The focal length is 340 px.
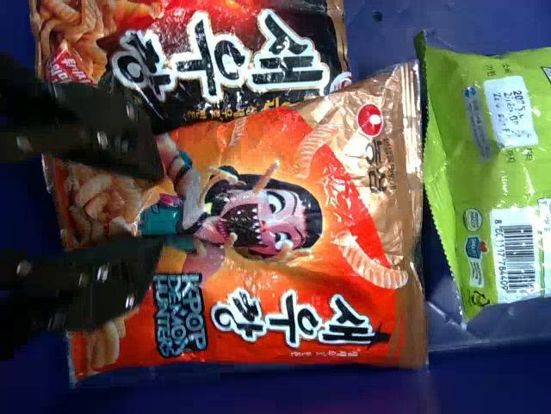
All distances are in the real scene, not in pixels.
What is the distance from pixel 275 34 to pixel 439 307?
20.0cm

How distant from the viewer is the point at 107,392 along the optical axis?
0.701ft

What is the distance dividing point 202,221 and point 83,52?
12.6cm

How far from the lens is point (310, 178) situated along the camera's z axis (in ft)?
0.560

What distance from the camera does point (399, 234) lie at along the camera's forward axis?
0.595ft

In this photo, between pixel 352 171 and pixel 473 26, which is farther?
pixel 473 26

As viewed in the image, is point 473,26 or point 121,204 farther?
point 473,26

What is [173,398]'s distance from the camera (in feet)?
0.668

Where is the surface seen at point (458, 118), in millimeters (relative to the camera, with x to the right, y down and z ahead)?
(99, -48, 186)

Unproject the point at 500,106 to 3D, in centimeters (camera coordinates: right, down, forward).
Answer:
(11.7, -5.2, 17.7)

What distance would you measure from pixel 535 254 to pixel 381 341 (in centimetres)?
9.2

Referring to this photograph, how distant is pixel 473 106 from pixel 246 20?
0.136 meters

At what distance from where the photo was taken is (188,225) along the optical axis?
0.174 m

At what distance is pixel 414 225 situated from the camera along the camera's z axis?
0.603ft

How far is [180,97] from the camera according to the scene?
198mm

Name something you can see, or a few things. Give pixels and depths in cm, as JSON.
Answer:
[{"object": "orange bag", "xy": [344, 303], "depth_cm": 18.6}]

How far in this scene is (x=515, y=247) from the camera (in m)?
0.173
